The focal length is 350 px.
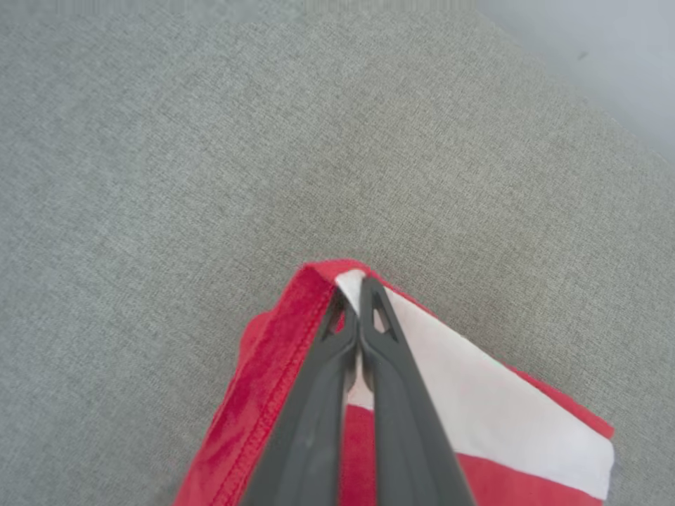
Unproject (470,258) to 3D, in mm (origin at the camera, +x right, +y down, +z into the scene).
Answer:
(69, 2, 175)

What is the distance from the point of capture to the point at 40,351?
160 millimetres

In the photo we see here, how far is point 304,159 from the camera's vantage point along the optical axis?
0.176m

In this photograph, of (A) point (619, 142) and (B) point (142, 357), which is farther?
(A) point (619, 142)

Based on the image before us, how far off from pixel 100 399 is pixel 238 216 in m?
0.104

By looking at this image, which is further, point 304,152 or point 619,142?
point 619,142

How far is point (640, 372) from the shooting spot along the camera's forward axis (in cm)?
17.2

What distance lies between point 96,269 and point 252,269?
6.9cm

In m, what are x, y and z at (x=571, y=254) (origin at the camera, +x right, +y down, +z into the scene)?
(0.131, 0.000, 0.180)

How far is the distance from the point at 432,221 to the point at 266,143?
0.298 feet

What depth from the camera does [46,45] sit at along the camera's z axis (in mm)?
177

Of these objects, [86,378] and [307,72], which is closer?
[86,378]

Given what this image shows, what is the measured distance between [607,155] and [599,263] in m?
0.069

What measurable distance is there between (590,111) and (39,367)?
1.058ft

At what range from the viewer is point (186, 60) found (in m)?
0.179

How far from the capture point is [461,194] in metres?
0.181

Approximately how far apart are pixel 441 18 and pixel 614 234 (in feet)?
0.525

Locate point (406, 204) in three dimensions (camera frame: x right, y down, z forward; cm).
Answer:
(3.5, -2.5, 17.7)

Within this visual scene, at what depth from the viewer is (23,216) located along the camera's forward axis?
0.166 metres

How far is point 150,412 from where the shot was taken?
159mm

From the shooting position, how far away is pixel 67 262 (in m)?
0.164
